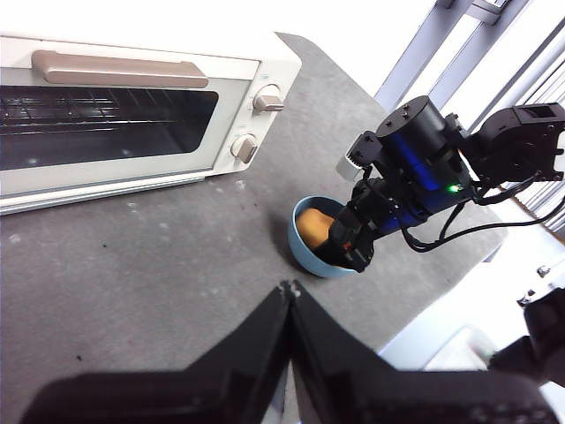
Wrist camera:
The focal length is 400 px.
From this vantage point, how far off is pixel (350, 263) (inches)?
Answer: approximately 19.3 inches
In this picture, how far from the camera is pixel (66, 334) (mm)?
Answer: approximately 346 millimetres
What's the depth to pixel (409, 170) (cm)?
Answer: approximately 42.6 centimetres
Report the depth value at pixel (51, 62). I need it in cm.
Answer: approximately 28.2 centimetres
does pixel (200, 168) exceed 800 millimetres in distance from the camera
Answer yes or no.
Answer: no
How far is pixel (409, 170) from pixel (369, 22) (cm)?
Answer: approximately 108.6 centimetres
